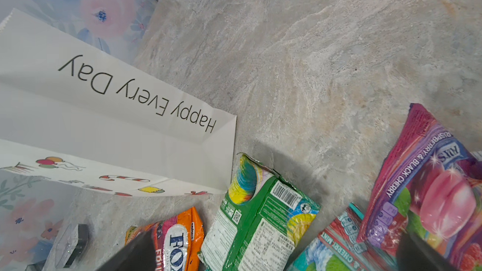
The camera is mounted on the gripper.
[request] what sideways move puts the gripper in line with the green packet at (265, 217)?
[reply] left by 11 millimetres
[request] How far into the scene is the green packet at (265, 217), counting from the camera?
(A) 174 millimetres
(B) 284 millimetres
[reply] (B)
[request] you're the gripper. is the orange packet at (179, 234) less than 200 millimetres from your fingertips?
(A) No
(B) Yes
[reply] (A)
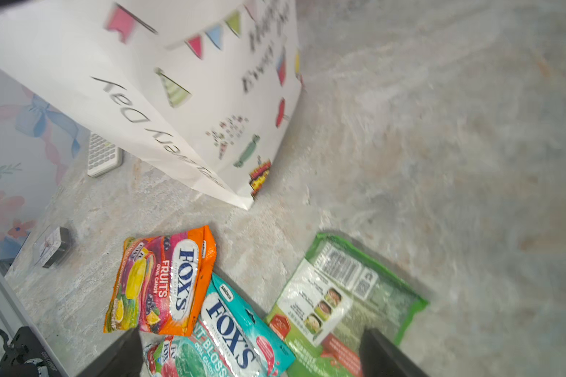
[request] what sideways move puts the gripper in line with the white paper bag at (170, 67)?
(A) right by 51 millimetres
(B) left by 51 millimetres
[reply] (B)
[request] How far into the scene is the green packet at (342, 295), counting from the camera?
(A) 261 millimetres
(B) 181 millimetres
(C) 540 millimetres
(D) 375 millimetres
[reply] (A)
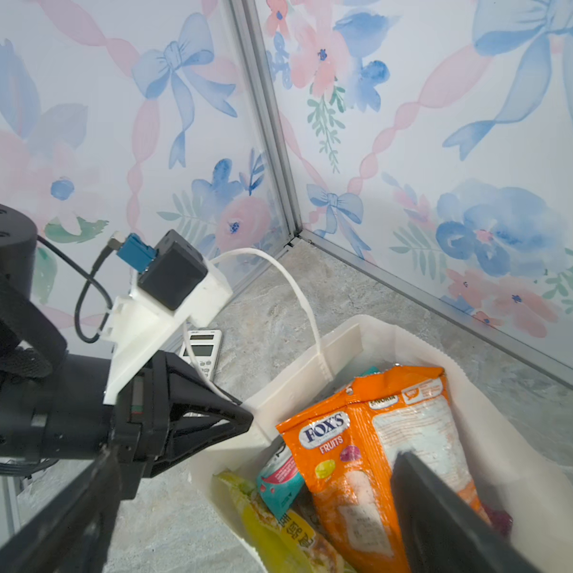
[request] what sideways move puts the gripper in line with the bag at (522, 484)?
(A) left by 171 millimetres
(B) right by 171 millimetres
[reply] (B)
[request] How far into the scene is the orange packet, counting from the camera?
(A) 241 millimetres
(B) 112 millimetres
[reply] (A)
